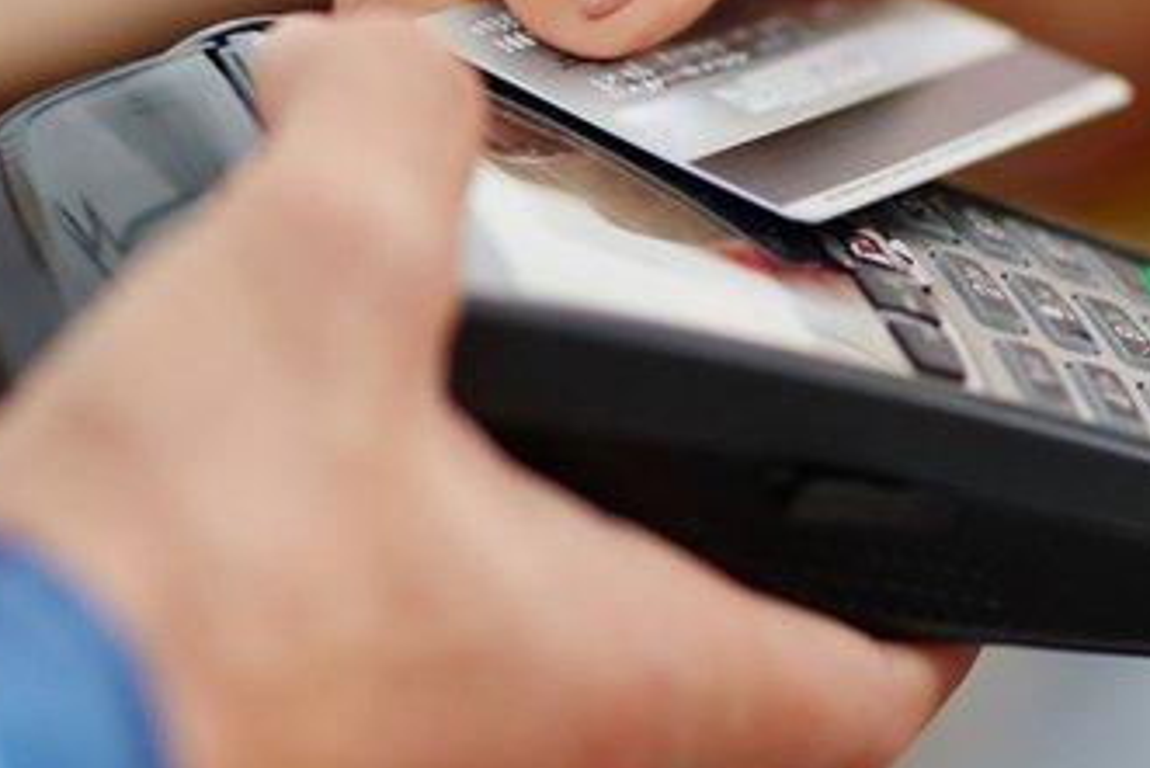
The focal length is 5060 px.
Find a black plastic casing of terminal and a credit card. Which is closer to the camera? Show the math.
Black plastic casing of terminal: at (703, 418), depth ≈ 49.9 cm
Credit card: at (804, 95), depth ≈ 56.6 cm
Compare the depths: 49.9 < 56.6
Closer to the camera: black plastic casing of terminal
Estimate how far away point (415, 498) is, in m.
0.476
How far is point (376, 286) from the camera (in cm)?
48.0
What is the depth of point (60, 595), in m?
0.458
